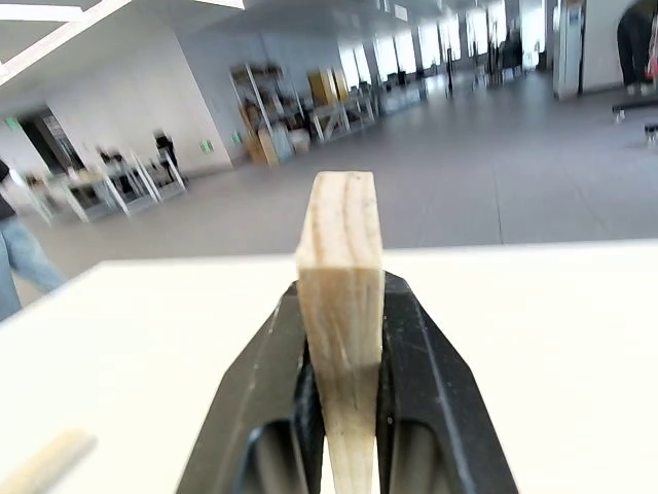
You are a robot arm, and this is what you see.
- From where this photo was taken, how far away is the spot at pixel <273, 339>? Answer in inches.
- 2.6 inches
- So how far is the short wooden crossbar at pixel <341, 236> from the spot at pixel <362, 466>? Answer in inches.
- 2.4 inches
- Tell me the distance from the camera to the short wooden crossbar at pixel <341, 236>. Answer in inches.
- 2.4 inches
